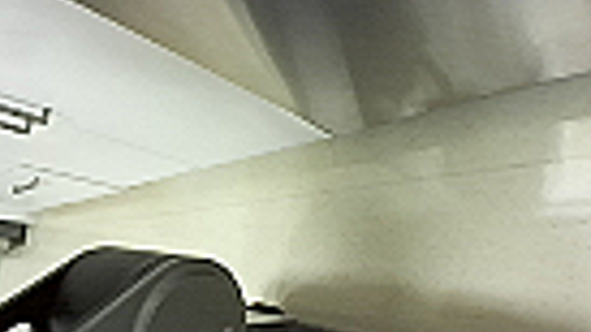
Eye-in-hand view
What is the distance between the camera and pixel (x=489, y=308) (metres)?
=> ~0.67m.
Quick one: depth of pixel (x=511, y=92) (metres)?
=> ~0.73m.
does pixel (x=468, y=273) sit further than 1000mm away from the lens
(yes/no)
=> No.
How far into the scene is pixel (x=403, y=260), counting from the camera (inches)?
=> ~31in.
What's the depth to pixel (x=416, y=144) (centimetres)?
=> ~83cm.
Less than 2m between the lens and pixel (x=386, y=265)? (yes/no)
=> Yes.
